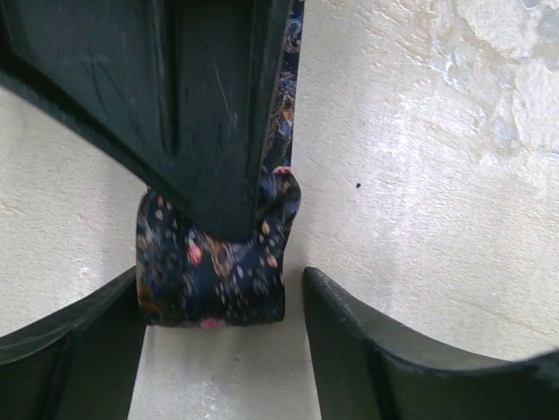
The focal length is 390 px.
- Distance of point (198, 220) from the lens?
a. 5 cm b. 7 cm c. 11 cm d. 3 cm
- c. 11 cm
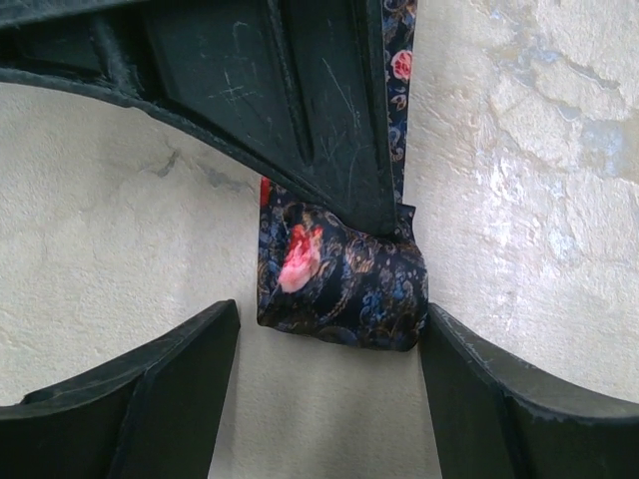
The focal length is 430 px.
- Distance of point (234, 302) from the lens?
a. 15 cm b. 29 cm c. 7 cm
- a. 15 cm
